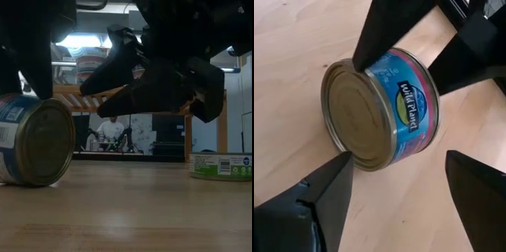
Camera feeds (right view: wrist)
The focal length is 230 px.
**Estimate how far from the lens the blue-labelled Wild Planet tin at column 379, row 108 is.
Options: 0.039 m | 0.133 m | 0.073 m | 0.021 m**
0.133 m

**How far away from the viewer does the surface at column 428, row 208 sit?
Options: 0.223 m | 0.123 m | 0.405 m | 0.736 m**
0.223 m

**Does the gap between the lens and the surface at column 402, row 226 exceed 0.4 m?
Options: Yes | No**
No

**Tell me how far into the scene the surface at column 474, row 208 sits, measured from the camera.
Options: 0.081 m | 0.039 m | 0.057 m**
0.081 m

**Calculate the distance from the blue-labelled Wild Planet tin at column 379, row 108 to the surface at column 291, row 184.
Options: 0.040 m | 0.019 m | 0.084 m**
0.084 m

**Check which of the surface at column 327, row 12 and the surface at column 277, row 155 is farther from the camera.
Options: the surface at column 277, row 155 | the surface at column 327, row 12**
the surface at column 327, row 12

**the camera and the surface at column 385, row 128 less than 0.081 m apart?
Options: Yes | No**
No

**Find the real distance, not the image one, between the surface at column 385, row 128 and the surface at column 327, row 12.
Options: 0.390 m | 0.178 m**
0.178 m

